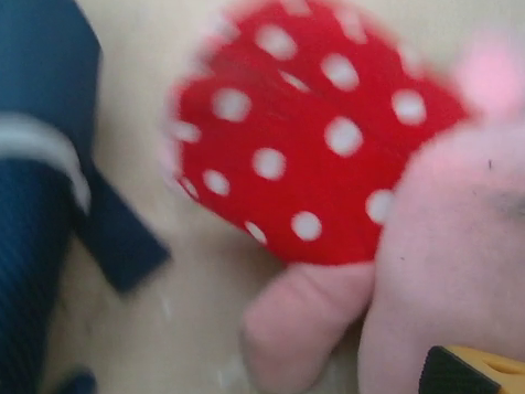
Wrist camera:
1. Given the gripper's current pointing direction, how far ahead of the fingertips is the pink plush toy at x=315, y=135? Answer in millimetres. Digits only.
47
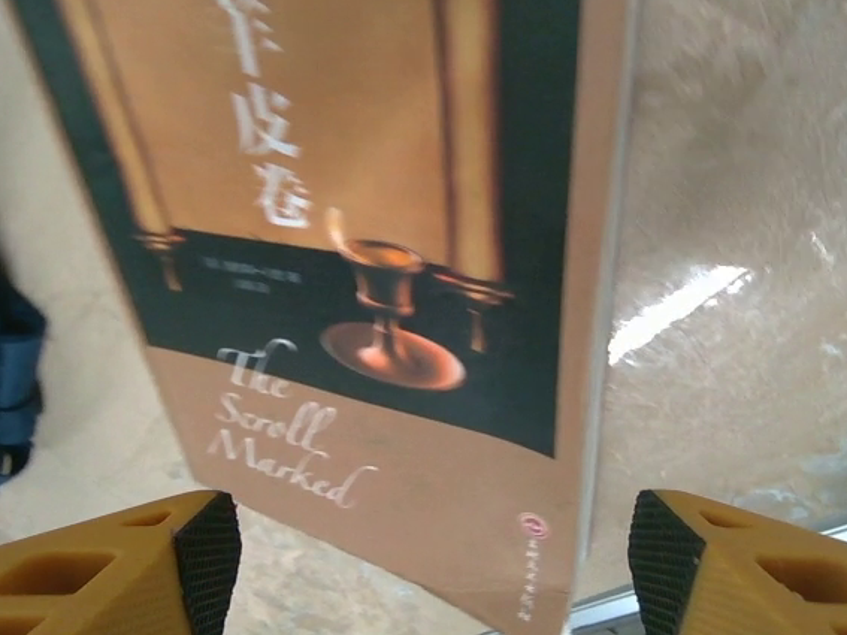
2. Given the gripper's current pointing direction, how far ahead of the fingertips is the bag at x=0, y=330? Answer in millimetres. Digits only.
126
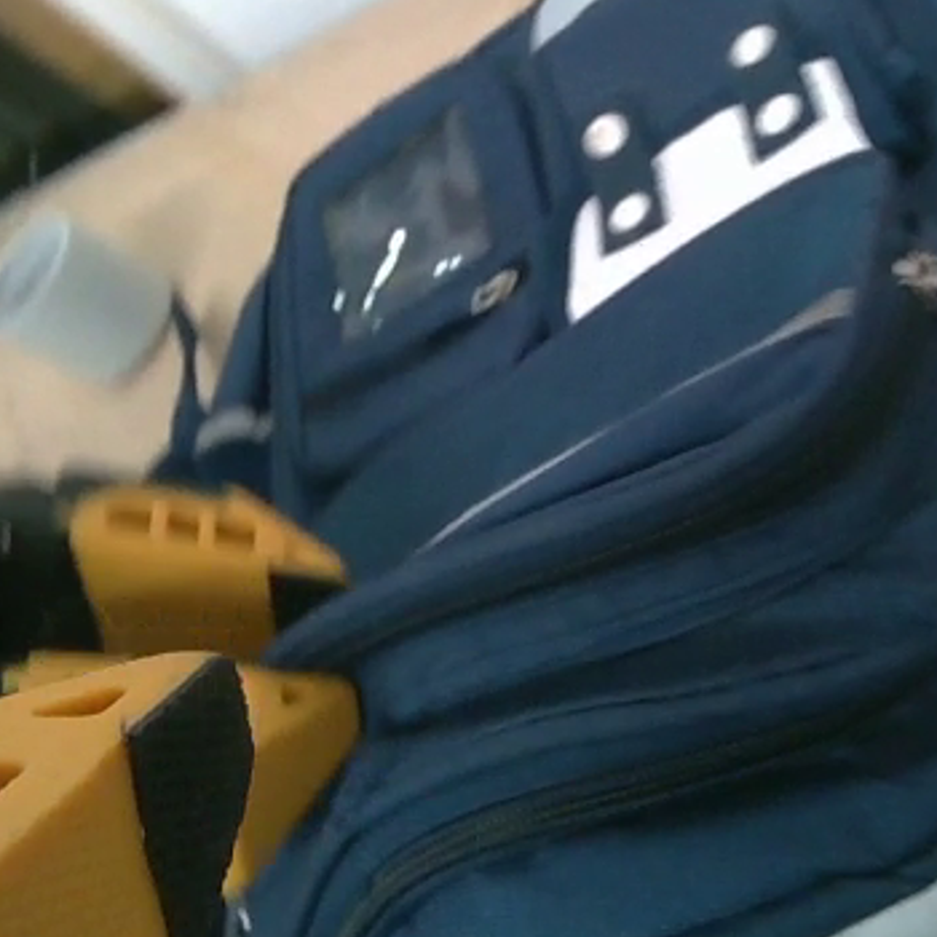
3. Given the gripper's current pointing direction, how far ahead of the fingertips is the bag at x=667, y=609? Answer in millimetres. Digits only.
87
